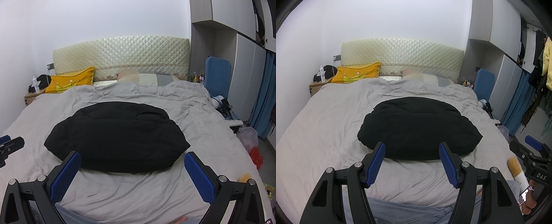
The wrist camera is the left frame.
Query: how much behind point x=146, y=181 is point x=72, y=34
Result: about 31.6 inches
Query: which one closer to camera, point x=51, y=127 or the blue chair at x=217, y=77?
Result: point x=51, y=127
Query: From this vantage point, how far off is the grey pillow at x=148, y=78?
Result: about 46.3 inches
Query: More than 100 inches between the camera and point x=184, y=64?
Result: no
